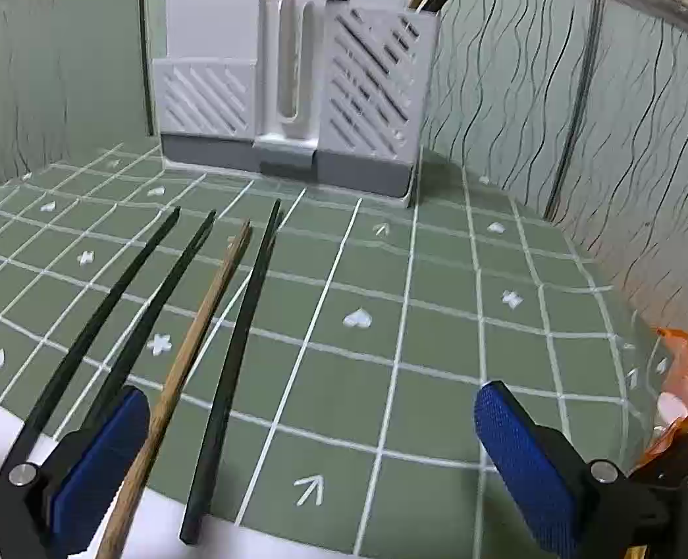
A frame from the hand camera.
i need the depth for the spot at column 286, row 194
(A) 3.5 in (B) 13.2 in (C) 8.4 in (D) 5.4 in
B
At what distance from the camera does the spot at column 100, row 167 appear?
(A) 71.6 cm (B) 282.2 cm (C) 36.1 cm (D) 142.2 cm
C
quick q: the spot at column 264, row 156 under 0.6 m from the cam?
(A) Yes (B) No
A
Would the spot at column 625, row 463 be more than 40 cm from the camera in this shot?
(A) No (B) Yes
A
